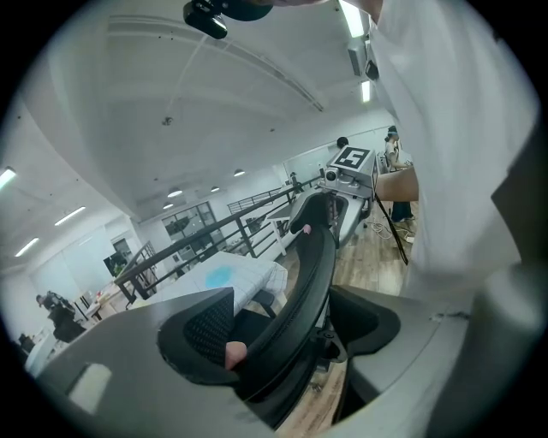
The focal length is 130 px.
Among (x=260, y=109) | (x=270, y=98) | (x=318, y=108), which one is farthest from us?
(x=318, y=108)

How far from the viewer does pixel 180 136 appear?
252.6cm

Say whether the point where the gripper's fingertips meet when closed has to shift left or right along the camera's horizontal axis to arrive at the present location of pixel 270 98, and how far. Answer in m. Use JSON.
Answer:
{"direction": "left", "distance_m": 0.217}

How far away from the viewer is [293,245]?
2431 millimetres

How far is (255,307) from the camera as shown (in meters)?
1.381

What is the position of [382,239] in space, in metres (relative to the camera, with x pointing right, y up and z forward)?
(1.577, -0.295, 1.651)

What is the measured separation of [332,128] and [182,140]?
480.2 cm

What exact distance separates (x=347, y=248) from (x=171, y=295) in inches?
83.52

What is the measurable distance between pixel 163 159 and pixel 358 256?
512.5cm

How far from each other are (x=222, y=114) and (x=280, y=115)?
6.513 feet

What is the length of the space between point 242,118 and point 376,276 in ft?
14.867

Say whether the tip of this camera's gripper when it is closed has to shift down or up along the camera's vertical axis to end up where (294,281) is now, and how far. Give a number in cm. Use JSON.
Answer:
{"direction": "down", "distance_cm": 75.5}

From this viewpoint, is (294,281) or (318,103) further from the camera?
(318,103)

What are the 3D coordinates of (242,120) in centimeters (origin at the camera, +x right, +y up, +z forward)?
(-102.7, 290.8, 317.7)

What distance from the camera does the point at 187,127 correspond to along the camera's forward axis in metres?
2.377

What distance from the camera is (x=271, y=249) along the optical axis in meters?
2.186

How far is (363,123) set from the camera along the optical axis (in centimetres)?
324.5

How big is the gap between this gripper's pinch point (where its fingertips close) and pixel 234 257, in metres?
1.057

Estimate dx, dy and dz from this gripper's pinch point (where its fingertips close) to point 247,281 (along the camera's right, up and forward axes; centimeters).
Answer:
(-18.5, -29.9, 58.4)

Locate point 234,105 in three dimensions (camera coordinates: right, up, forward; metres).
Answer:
(-1.072, 2.799, 2.485)

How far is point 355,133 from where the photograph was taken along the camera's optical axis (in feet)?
11.674

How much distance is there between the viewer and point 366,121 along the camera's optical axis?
10.394 feet

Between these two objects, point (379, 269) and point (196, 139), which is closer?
point (379, 269)

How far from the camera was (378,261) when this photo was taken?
4.315ft

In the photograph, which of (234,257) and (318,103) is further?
(318,103)

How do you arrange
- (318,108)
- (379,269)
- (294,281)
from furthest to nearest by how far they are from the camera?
1. (318,108)
2. (294,281)
3. (379,269)

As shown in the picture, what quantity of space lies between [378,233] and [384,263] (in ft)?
2.416
